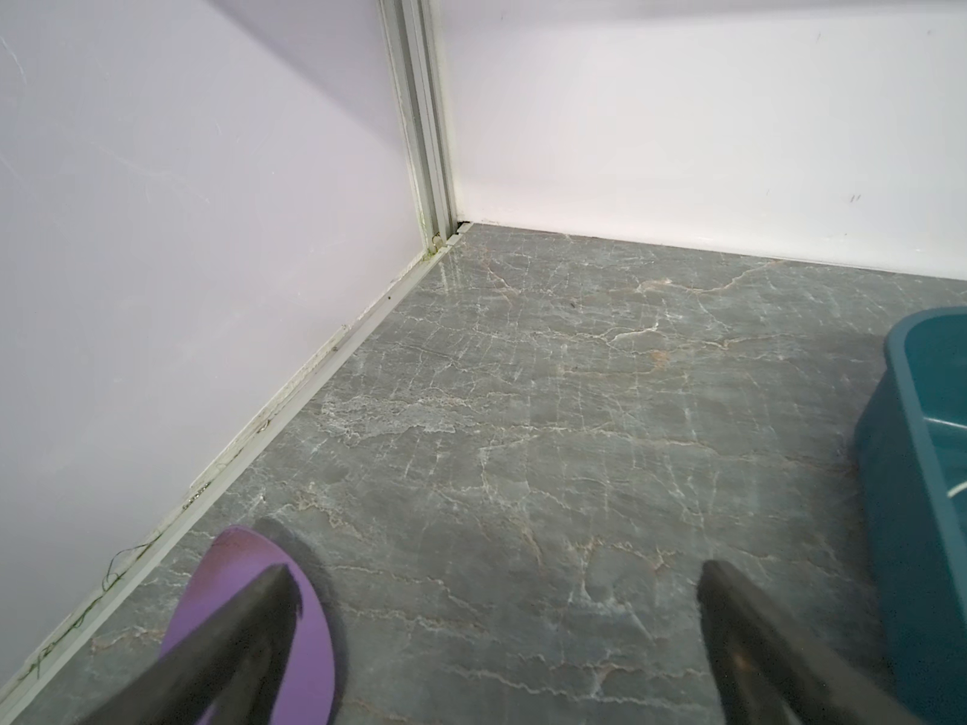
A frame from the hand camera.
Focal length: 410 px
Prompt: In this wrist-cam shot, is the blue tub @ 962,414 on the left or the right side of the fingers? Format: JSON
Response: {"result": "right"}

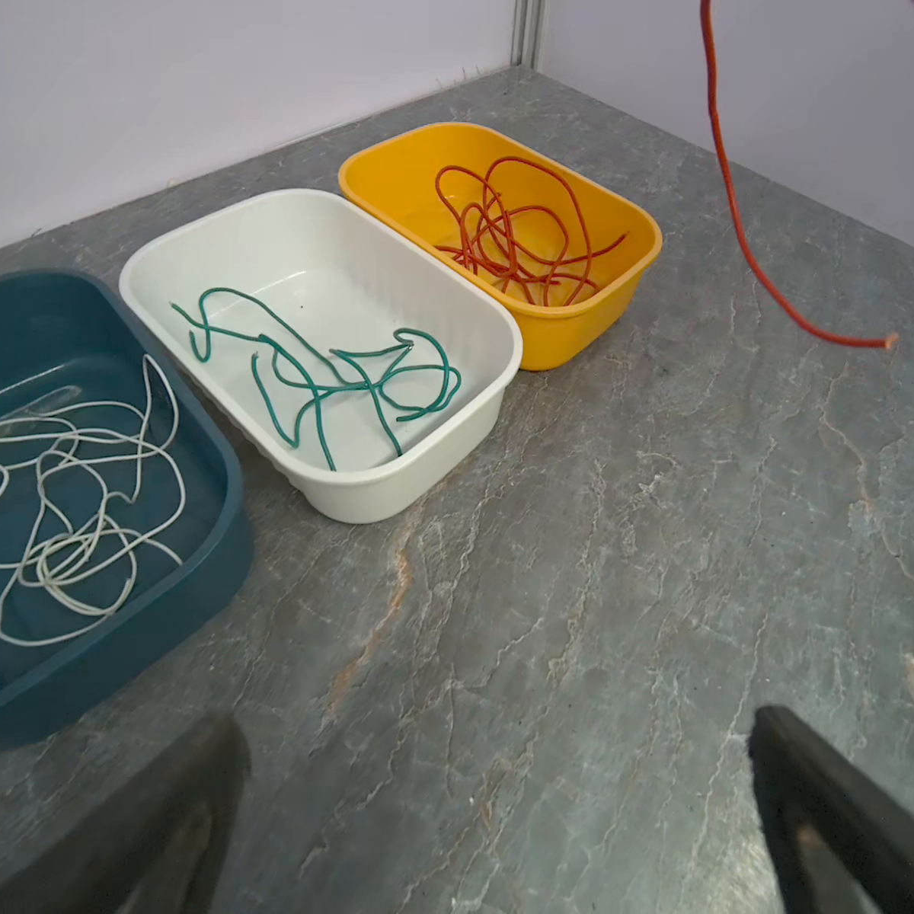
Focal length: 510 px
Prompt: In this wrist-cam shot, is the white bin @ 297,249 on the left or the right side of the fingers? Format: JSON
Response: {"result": "left"}

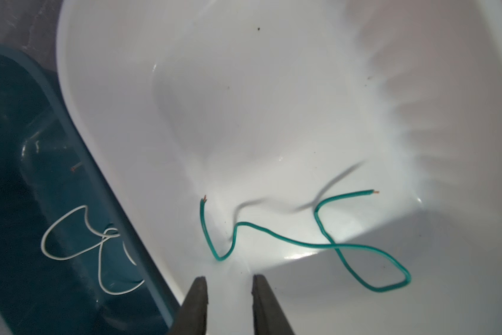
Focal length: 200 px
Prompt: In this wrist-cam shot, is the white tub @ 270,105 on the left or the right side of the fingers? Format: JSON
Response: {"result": "right"}

